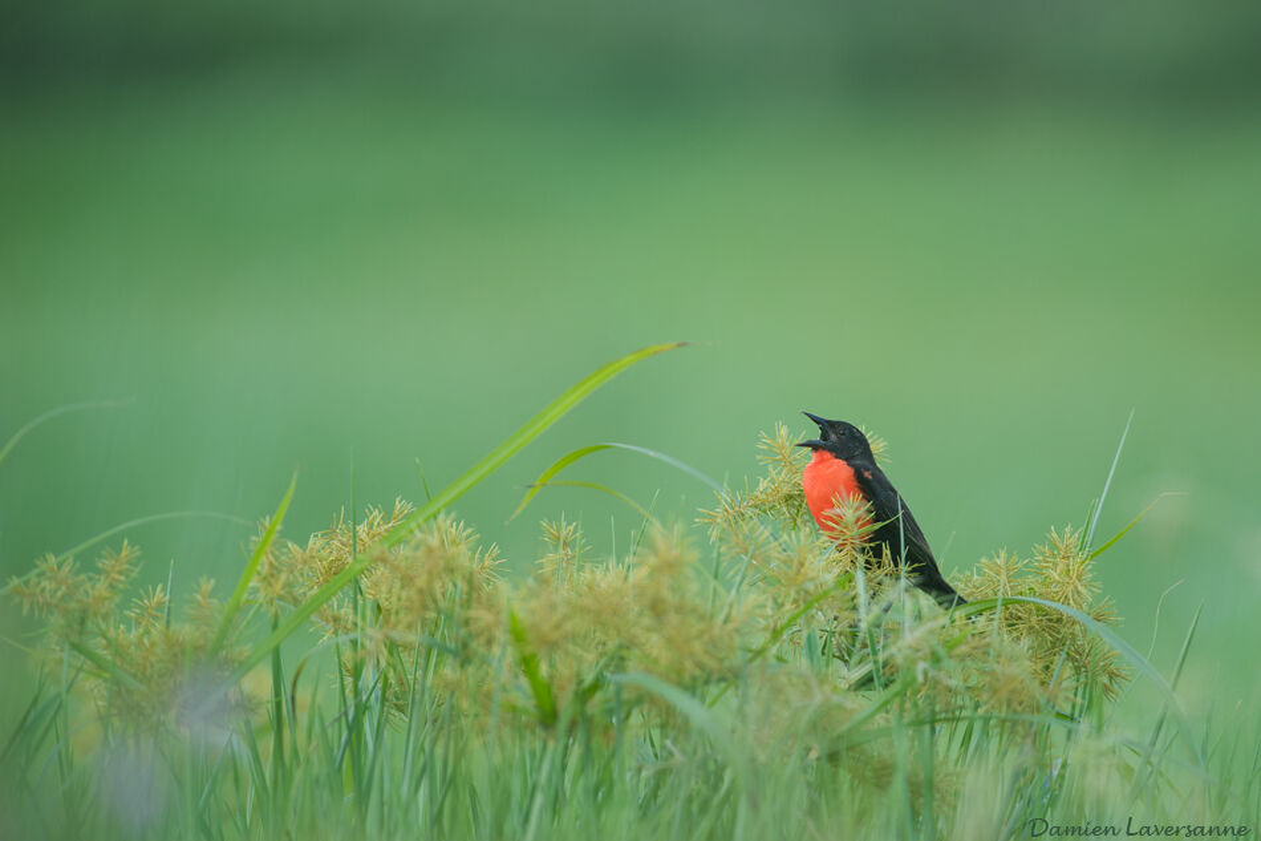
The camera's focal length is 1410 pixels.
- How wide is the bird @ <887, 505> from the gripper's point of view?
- Roughly 2.4 in.
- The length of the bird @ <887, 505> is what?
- It comes to about 7.1 in.
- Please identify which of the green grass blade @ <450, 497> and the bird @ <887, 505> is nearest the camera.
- The green grass blade, it seems.
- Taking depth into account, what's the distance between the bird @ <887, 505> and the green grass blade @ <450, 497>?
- About 13.9 in, straight-line.
